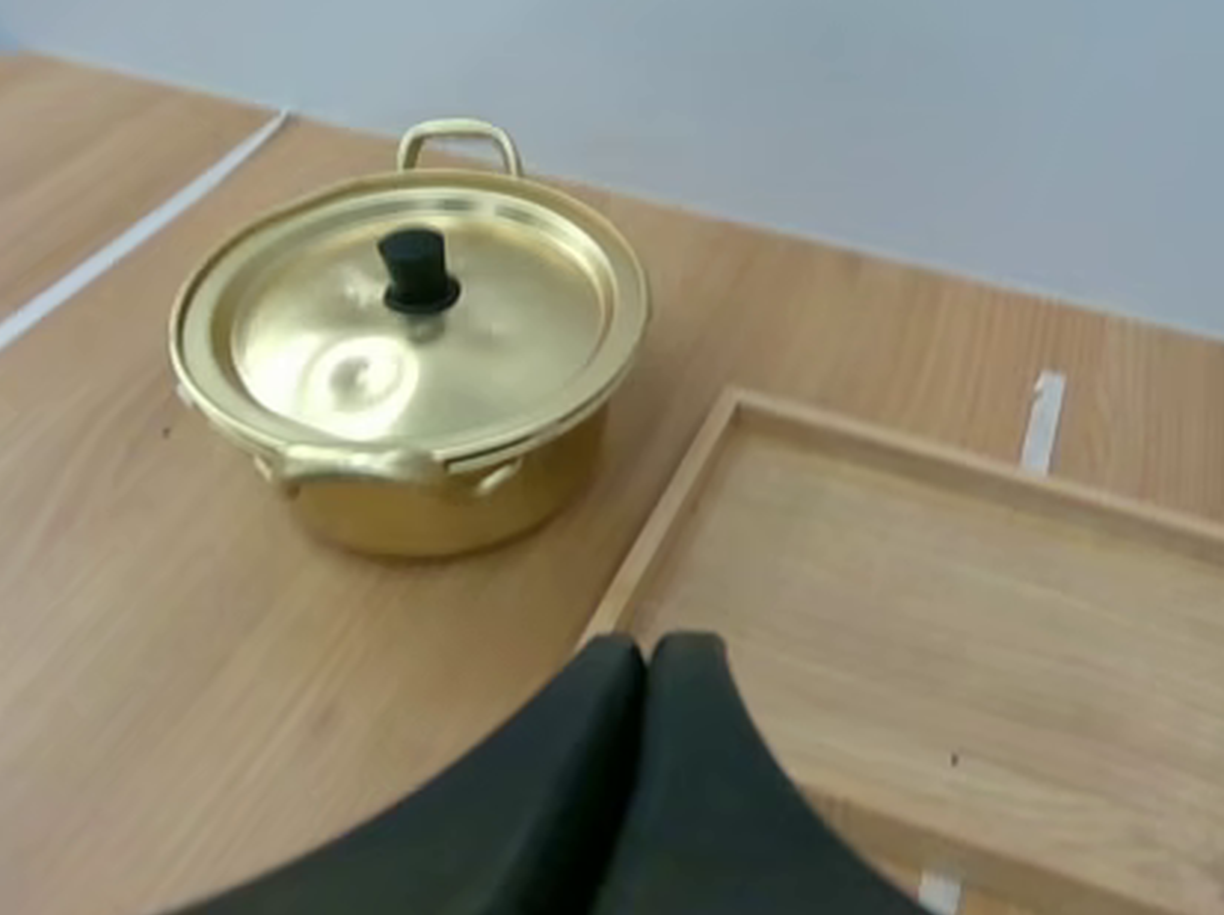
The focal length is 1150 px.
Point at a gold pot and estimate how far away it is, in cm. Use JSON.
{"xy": [416, 336], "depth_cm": 40.6}
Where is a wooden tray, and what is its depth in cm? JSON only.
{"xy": [1083, 703], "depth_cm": 38.9}
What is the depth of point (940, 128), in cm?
53.8
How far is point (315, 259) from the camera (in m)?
0.442
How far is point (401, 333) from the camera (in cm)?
40.6
